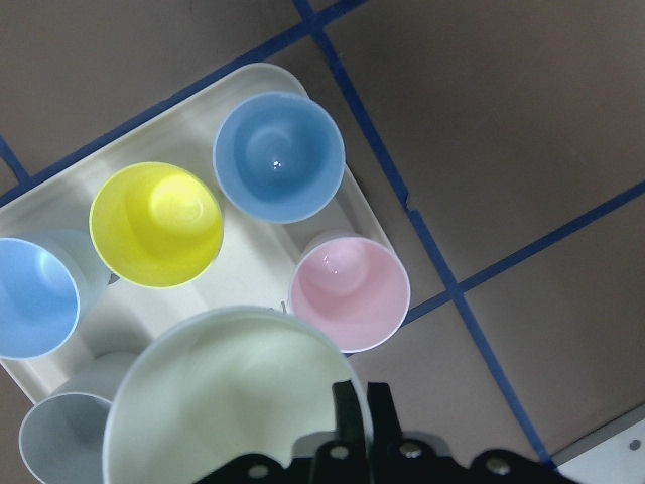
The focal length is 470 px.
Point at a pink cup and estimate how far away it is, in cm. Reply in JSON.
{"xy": [350, 292], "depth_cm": 36.3}
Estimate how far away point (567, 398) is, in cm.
42.0
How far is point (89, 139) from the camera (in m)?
0.34
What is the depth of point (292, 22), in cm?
33.5
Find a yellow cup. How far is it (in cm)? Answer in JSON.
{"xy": [156, 225], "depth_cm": 34.9}
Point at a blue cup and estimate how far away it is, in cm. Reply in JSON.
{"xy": [277, 155], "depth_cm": 35.0}
